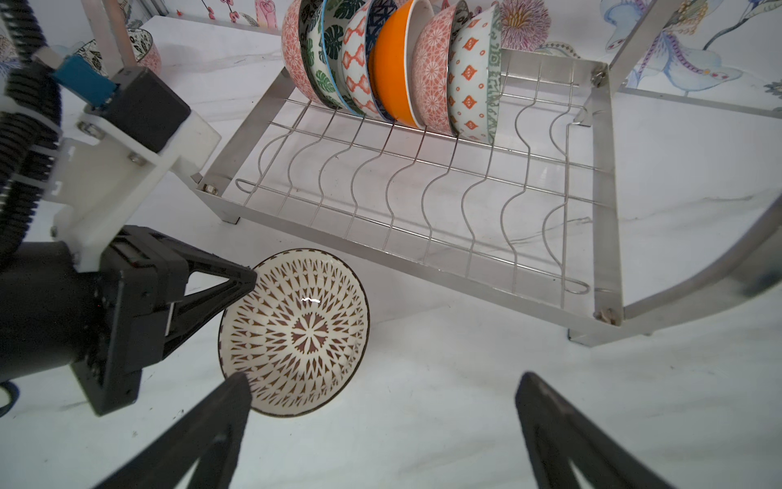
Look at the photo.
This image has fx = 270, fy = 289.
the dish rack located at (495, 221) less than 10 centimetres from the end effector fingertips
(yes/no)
No
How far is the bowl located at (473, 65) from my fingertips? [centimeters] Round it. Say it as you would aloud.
Twenty-four centimetres
